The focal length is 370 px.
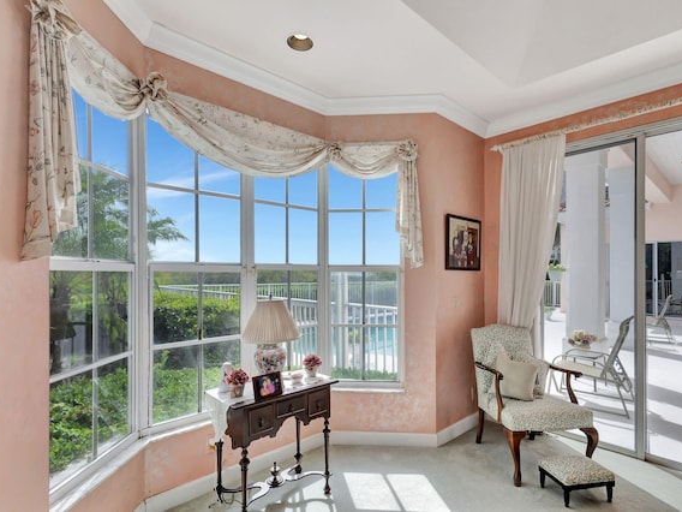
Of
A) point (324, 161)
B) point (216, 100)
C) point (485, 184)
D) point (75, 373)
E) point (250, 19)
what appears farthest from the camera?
point (485, 184)

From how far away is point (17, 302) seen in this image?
1351 mm

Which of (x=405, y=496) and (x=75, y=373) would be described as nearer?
(x=75, y=373)

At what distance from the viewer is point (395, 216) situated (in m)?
3.07

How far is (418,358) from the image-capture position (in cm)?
304

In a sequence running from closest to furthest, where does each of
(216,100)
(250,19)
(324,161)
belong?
(250,19)
(216,100)
(324,161)

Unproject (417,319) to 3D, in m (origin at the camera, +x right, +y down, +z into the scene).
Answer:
(0.64, 0.53, 3.05)

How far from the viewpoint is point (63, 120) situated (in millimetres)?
1457

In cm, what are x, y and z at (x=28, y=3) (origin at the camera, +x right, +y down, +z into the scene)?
(-116, -94, 139)

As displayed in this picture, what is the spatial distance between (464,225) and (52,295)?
294 centimetres

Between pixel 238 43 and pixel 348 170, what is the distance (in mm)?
1165

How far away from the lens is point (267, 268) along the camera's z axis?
2.77 m

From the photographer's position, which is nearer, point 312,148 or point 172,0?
point 172,0

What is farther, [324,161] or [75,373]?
[324,161]

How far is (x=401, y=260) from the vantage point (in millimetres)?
3110

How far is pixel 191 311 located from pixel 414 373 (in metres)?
1.82

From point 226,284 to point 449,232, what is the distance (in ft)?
6.14

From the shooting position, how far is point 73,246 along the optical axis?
1.79 metres

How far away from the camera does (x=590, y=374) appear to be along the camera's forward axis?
3016 millimetres

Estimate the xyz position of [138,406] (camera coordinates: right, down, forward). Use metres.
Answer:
(-1.17, 0.88, 2.16)

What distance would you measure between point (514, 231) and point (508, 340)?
97 cm

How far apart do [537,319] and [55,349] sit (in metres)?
3.53

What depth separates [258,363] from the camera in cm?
227
